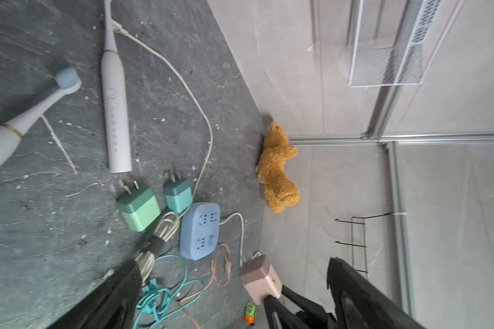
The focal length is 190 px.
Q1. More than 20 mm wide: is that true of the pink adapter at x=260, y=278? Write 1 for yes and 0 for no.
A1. 1

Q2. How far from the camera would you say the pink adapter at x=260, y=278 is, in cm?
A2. About 23.9 cm.

